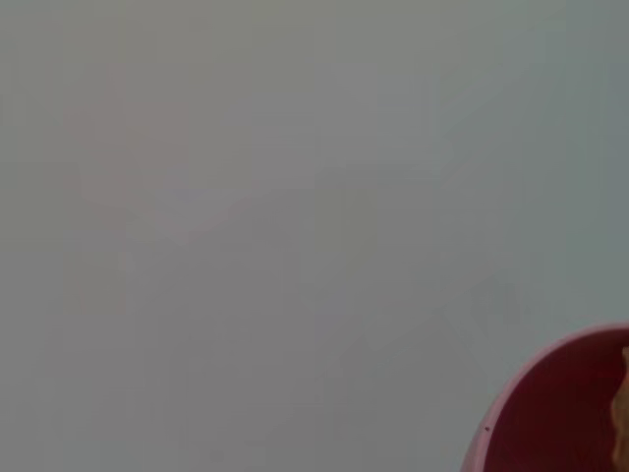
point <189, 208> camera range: 0.361 metres
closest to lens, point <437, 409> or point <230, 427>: point <230, 427>
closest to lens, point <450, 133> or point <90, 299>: point <90, 299>
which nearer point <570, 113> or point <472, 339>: point <472, 339>
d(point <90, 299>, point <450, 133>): 0.289 metres
